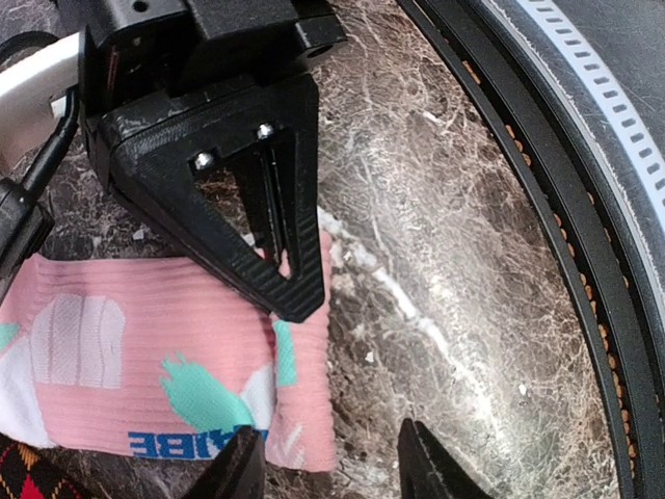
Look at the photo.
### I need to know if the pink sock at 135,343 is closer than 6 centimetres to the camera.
no

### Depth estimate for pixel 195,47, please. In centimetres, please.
That's 6.1 centimetres.

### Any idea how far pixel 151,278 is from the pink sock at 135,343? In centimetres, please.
2.8 centimetres or so.

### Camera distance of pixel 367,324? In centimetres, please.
Its depth is about 13.9 centimetres.

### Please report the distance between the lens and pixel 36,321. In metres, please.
Its depth is about 0.129 metres.

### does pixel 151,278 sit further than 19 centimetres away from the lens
no

